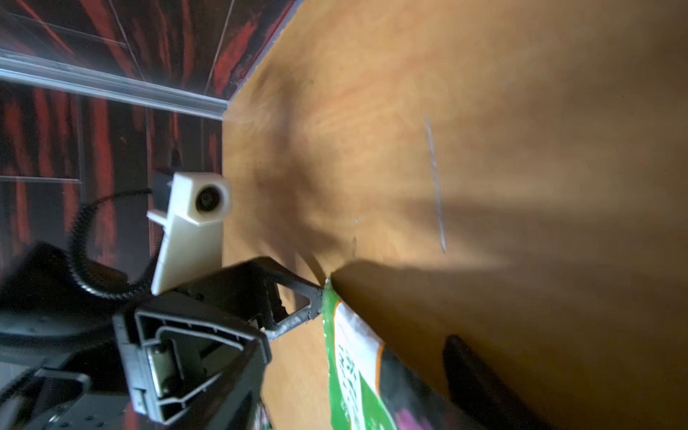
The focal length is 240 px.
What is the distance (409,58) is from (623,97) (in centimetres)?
8.0

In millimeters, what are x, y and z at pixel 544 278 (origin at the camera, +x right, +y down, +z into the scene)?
(60, 19, 74)

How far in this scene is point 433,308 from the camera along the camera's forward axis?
0.348ft

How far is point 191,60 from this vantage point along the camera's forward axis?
0.41 meters

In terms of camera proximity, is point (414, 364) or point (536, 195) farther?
point (414, 364)

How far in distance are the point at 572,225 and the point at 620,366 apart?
3.4 centimetres

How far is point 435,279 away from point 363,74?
0.378 ft

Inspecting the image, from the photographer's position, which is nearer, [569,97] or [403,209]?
[569,97]

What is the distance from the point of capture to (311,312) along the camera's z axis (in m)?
0.18

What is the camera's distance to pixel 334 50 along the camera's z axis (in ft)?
0.55

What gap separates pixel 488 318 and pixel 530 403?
2.5cm

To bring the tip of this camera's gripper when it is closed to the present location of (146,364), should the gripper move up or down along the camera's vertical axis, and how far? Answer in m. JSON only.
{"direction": "down", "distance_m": 0.026}

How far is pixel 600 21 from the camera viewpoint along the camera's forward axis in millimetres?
63

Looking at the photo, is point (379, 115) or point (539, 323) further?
point (379, 115)

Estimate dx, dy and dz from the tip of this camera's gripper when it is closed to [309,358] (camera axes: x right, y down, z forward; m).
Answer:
(-0.034, 0.067, 0.113)

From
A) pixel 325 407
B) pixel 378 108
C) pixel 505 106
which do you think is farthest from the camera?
pixel 325 407

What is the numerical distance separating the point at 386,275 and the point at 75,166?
29.19 inches

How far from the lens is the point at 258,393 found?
9.1 centimetres

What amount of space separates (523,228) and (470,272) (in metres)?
0.02

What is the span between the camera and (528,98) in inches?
3.01

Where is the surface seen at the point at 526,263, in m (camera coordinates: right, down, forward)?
(0.057, 0.015, 0.077)

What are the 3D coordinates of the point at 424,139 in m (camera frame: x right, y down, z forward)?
(0.034, -0.031, 0.109)

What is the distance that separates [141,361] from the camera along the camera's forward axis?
133 millimetres

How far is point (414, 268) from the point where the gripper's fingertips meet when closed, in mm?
45

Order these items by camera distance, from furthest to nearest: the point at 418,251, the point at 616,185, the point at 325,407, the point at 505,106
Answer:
the point at 325,407, the point at 418,251, the point at 505,106, the point at 616,185

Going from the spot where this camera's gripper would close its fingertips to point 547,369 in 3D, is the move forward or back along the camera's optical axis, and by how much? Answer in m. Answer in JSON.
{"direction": "back", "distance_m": 0.022}

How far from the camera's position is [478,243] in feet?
0.29
